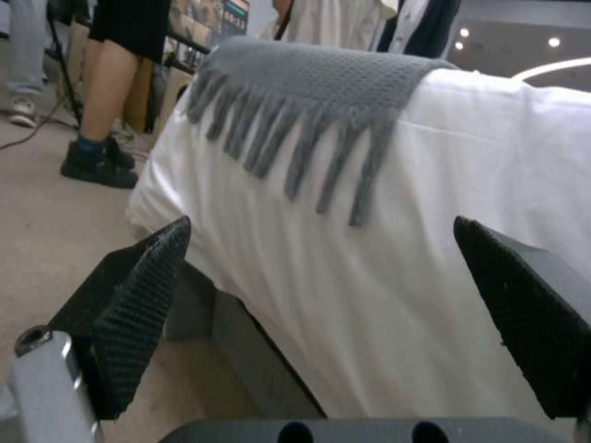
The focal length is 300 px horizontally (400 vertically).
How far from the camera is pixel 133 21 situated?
1.015 m

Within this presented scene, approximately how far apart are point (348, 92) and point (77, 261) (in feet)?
2.570

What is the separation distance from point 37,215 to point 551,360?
112.4 centimetres

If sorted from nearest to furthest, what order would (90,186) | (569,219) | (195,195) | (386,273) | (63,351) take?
(63,351) < (569,219) < (386,273) < (195,195) < (90,186)

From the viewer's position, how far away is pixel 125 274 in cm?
8.2

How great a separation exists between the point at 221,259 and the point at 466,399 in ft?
1.048

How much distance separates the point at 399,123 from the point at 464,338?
150 millimetres

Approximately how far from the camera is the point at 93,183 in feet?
3.737

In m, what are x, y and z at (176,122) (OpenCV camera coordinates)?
(-0.200, -0.126, 0.497)

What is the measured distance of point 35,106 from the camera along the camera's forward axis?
1.373 meters

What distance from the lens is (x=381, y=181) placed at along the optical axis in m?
0.283

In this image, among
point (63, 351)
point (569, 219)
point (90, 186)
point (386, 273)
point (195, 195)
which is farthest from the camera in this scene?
point (90, 186)

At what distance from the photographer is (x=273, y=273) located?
0.364 metres

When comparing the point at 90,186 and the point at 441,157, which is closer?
the point at 441,157

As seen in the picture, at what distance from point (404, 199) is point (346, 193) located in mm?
59

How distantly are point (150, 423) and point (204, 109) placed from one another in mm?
399

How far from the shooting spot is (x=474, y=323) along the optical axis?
0.233 meters

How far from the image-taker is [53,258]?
0.736 meters

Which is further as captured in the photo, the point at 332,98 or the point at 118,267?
the point at 332,98

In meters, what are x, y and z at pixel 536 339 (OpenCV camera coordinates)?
(0.068, 0.025, 0.083)

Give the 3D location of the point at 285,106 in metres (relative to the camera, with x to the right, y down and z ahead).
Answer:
(-0.013, -0.107, 0.366)

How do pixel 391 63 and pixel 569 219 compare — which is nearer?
pixel 569 219

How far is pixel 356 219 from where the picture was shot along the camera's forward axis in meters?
0.294
